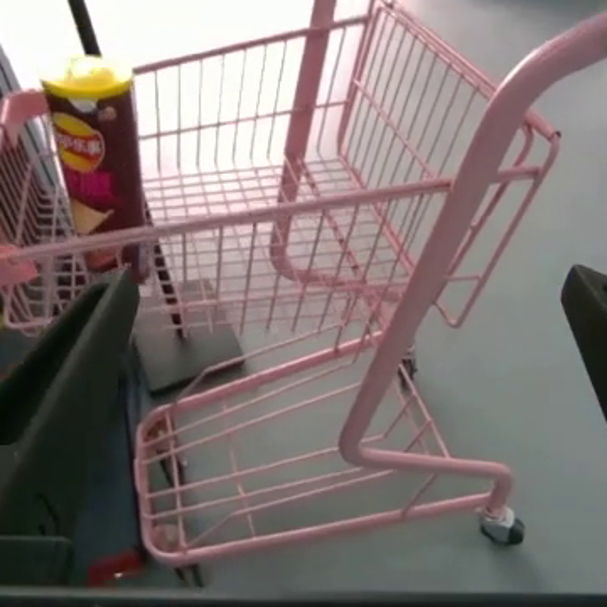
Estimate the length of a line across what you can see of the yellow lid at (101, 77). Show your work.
True span ≈ 5.8 cm
Opposite edges: (51, 77), (130, 77)
Span in the image = 130 - 51 = 79 px
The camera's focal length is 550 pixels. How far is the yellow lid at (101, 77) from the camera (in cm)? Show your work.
Distance = focal length × true span / span in the image = 550 × 5.8 / 79 = 40.4 cm
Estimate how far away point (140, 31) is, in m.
2.73
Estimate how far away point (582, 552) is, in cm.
98.4
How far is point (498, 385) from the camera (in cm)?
123.3
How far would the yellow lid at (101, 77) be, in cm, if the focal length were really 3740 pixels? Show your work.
Distance = focal length × true span / span in the image = 3740 × 5.8 / 79 = 274.6 cm
